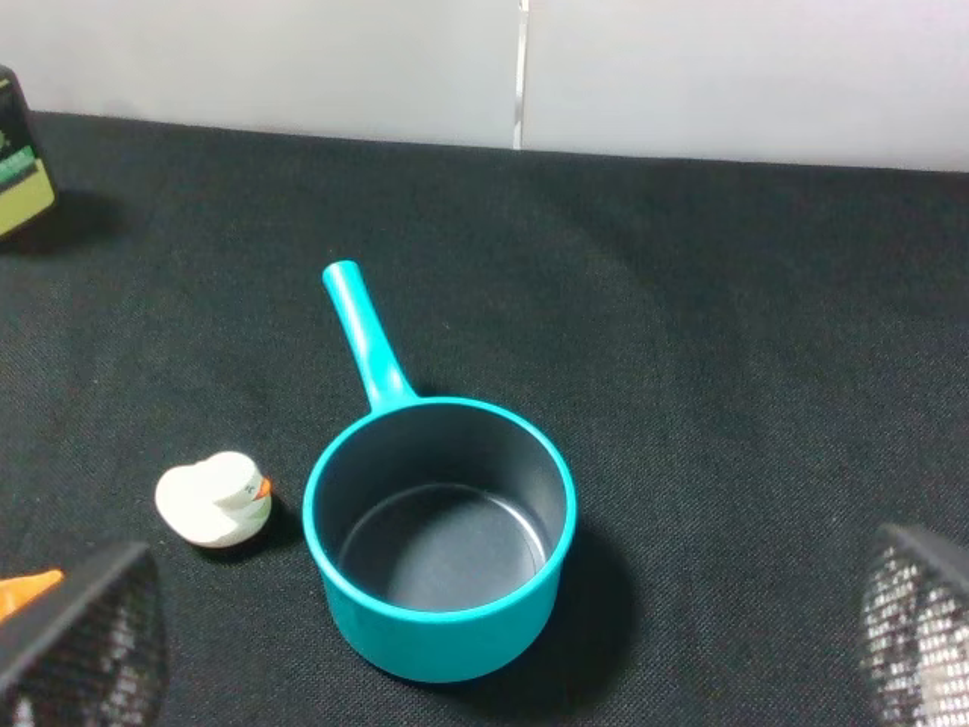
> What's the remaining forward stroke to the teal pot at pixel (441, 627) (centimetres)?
17.8 cm more.
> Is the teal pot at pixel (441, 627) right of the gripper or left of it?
Looks like left.
